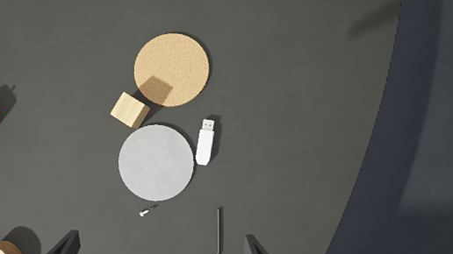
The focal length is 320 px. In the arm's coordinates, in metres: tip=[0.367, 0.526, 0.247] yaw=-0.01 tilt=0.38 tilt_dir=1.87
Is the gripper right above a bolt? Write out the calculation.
Bolt: pixel (143, 213)
Spot straight below the gripper: (190, 200)
Offset right in the image ~ -0.054 m
Offset up in the image ~ -0.017 m
Image right, in the arm's axes = (cos(yaw), sin(yaw)) = (cos(-0.01), sin(-0.01)) = (1.000, -0.010)
Image up, in the arm's axes = (-sin(yaw), cos(yaw)) = (0.010, 1.000)
Move = offset right * image right + offset up * image up = -0.054 * (1.000, -0.010) + (-0.017) * (0.010, 1.000) = (-0.054, -0.016) m
New position = tip + move = (0.367, 0.526) + (-0.054, -0.016) = (0.313, 0.510) m
Length of the move = sqrt((-0.054)**2 + (-0.016)**2) = 0.056 m
Lined up (within 0.02 m)? 0.056 >= 0.02, so no
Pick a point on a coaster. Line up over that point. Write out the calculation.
Coaster: pixel (155, 162)
Spot straight below the gripper: (190, 200)
Offset right in the image ~ -0.040 m
Offset up in the image ~ 0.044 m
Image right, in the arm's axes = (cos(yaw), sin(yaw)) = (cos(-0.01), sin(-0.01)) = (1.000, -0.010)
Image up, in the arm's axes = (-sin(yaw), cos(yaw)) = (0.010, 1.000)
Move = offset right * image right + offset up * image up = -0.040 * (1.000, -0.010) + 0.044 * (0.010, 1.000) = (-0.040, 0.044) m
New position = tip + move = (0.367, 0.526) + (-0.040, 0.044) = (0.327, 0.570) m
Length of the move = sqrt((-0.040)**2 + 0.044**2) = 0.059 m
Already lined up (within 0.02 m)? 0.059 >= 0.02, so no
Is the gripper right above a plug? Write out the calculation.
Plug: pixel (205, 142)
Spot straight below the gripper: (190, 200)
Offset right in the image ~ 0.017 m
Offset up in the image ~ 0.067 m
Image right, in the arm's axes = (cos(yaw), sin(yaw)) = (cos(-0.01), sin(-0.01)) = (1.000, -0.010)
Image up, in the arm's axes = (-sin(yaw), cos(yaw)) = (0.010, 1.000)
Move = offset right * image right + offset up * image up = 0.017 * (1.000, -0.010) + 0.067 * (0.010, 1.000) = (0.018, 0.067) m
New position = tip + move = (0.367, 0.526) + (0.018, 0.067) = (0.385, 0.593) m
Length of the move = sqrt(0.018**2 + 0.067**2) = 0.069 m
Lined up (within 0.02 m)? 0.069 >= 0.02, so no
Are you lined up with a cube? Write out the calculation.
Cube: pixel (130, 110)
Spot straight below the gripper: (190, 200)
Offset right in the image ~ -0.065 m
Offset up in the image ~ 0.099 m
Image right, in the arm's axes = (cos(yaw), sin(yaw)) = (cos(-0.01), sin(-0.01)) = (1.000, -0.010)
Image up, in the arm's axes = (-sin(yaw), cos(yaw)) = (0.010, 1.000)
Move = offset right * image right + offset up * image up = -0.065 * (1.000, -0.010) + 0.099 * (0.010, 1.000) = (-0.064, 0.100) m
New position = tip + move = (0.367, 0.526) + (-0.064, 0.100) = (0.303, 0.626) m
Length of the move = sqrt((-0.064)**2 + 0.100**2) = 0.119 m
Lined up (within 0.02 m)? 0.119 >= 0.02, so no
